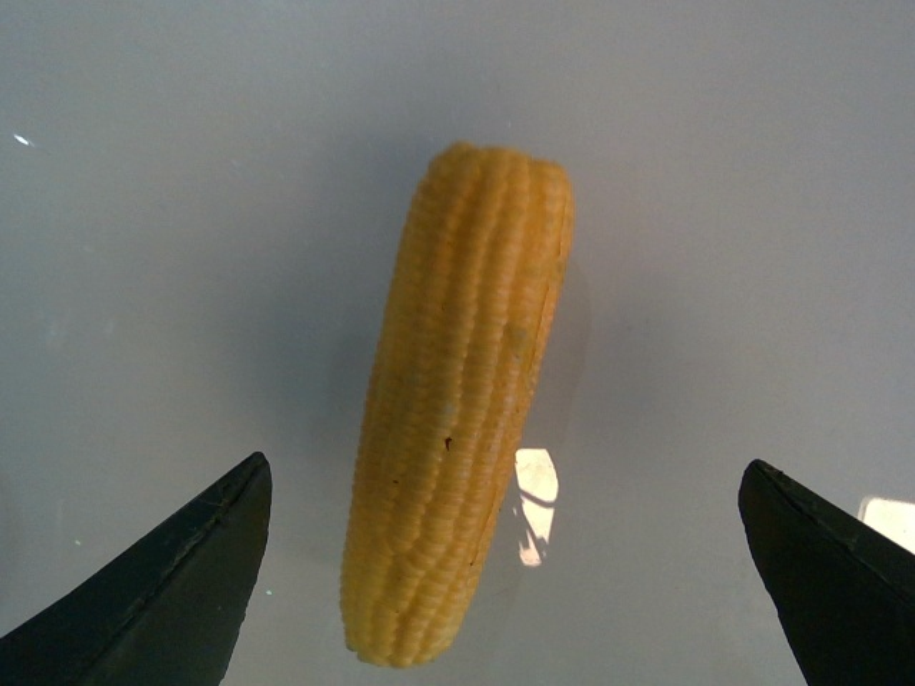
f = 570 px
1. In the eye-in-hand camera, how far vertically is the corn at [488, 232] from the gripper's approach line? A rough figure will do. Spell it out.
two centimetres up
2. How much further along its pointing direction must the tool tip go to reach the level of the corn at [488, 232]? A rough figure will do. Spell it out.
seven centimetres
